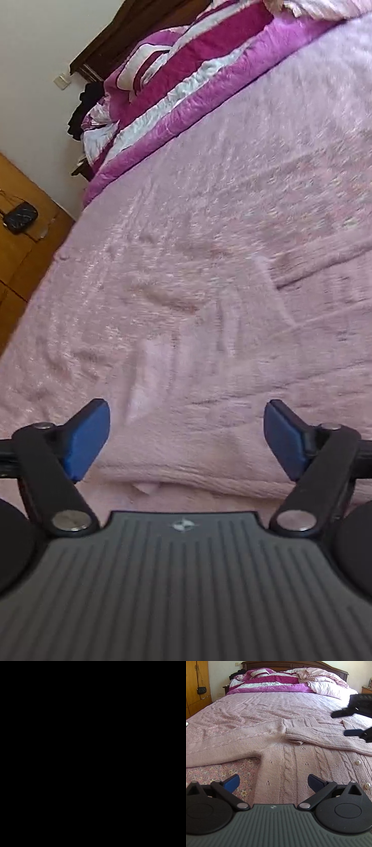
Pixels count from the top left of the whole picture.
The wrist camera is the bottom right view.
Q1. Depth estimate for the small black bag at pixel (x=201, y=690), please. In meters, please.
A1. About 1.457 m.

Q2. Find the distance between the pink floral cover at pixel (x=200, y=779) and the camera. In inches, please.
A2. Roughly 6.5 in from the viewpoint.

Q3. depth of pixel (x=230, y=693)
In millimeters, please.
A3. It's 1051 mm away.

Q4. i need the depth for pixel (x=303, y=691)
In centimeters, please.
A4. Close to 101.6 cm.

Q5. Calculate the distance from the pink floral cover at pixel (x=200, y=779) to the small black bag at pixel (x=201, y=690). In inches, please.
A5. My estimate is 92.9 in.

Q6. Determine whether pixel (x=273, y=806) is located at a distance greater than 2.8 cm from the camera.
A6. Yes.

